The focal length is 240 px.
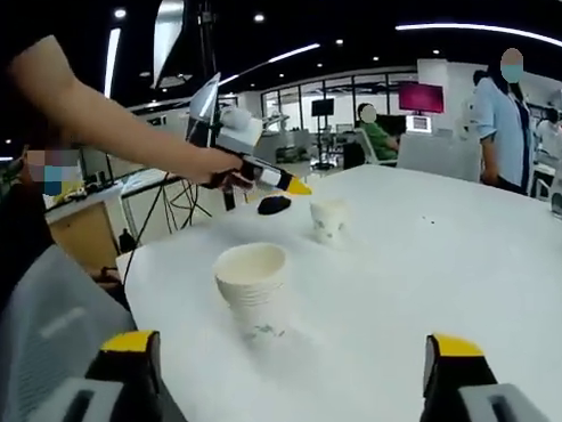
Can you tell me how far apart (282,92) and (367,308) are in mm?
6030

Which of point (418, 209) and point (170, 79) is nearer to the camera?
point (418, 209)

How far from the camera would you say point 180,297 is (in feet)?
1.128

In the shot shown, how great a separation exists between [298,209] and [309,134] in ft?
16.011

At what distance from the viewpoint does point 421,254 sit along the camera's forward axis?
15.10 inches

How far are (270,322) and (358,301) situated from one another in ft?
0.474

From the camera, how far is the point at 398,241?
44.0 centimetres

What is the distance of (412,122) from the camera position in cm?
241.7

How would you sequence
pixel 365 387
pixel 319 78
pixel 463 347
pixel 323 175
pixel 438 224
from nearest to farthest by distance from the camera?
pixel 463 347 < pixel 365 387 < pixel 438 224 < pixel 323 175 < pixel 319 78

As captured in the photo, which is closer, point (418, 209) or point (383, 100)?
point (418, 209)

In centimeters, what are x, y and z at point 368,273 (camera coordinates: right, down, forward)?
(14.2, 10.1, 36.0)

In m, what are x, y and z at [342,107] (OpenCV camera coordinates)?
(1.401, -2.405, 5.049)

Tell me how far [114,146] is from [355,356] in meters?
0.428

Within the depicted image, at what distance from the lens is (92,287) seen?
0.259 meters

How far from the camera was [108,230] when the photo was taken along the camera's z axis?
4.906 feet

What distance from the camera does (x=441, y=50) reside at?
9.543ft

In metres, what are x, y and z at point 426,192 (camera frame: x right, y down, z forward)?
(0.506, -0.070, 0.721)

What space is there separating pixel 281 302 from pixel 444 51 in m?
5.081

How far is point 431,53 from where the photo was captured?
3125mm

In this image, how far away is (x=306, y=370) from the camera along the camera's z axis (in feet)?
0.694

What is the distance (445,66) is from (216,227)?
494.6 cm

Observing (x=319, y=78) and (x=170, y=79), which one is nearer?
(x=170, y=79)

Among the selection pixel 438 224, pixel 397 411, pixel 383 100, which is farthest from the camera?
pixel 383 100
